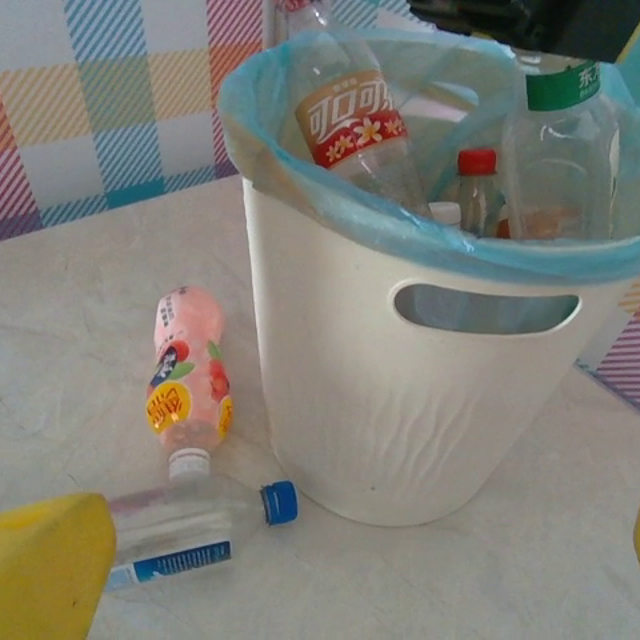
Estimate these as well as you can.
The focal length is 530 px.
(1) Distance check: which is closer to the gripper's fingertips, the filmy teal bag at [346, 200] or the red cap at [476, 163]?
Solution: the filmy teal bag
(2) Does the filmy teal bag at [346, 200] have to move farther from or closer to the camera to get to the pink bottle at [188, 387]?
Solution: farther
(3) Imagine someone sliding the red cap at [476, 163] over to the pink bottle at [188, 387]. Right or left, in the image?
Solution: left
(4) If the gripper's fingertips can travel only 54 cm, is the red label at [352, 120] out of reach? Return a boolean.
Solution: false
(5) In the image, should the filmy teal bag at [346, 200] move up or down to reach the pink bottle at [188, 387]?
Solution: down
